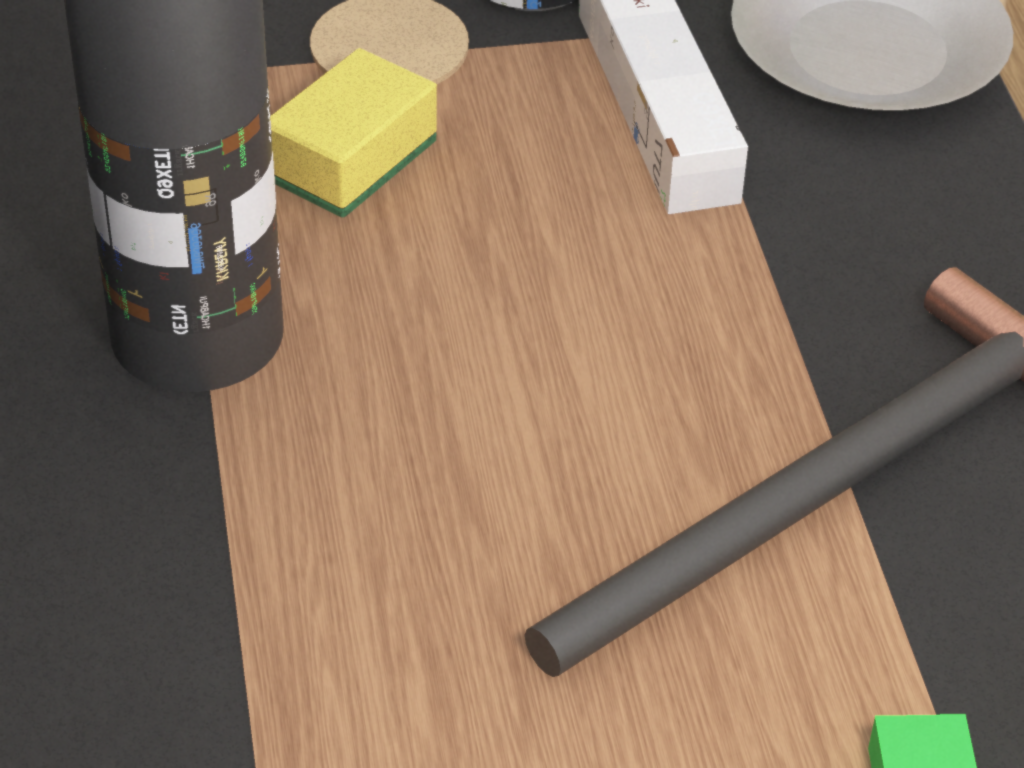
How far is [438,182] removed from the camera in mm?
1297

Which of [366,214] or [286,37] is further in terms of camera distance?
[286,37]

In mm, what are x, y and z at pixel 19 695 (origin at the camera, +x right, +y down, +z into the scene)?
(-217, 137, 1044)

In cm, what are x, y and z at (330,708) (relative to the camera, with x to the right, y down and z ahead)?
(-8.0, 14.3, 104.1)

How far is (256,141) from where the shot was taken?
109.7cm

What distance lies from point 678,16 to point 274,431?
1.183 ft

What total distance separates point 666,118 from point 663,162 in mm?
24

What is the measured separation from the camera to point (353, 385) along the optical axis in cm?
118.4

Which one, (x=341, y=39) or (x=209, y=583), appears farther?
(x=341, y=39)

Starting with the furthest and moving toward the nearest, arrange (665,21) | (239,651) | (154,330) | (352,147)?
(665,21) → (352,147) → (154,330) → (239,651)

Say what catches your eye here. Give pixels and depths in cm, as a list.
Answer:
- sponge (352, 131): 126.2 cm
- box (669, 101): 128.5 cm

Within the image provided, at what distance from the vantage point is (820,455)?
1121 mm

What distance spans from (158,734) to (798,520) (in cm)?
31.3

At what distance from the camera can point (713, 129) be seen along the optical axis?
1.269 metres

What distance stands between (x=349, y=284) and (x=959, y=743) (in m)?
0.413

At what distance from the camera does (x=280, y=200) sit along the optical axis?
1283 millimetres

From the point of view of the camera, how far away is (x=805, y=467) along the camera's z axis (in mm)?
1115

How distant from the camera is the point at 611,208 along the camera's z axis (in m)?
1.284
